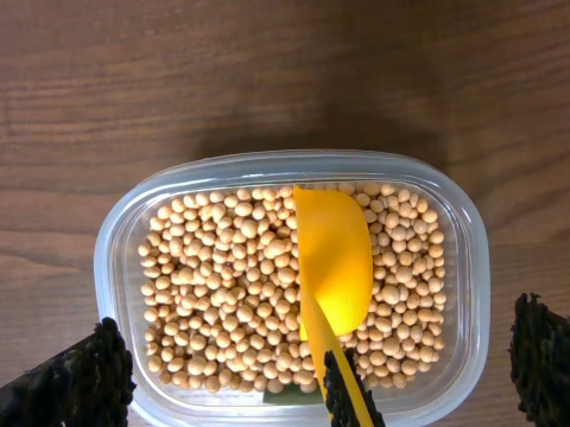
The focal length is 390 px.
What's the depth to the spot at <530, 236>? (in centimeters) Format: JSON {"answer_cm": 21.5}
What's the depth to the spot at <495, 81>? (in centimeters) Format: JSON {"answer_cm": 20.5}
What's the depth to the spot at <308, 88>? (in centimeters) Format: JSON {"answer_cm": 21.4}
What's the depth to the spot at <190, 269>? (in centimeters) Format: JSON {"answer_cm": 17.9}
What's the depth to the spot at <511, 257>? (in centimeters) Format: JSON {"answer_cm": 21.8}
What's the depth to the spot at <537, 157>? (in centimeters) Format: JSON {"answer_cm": 20.9}
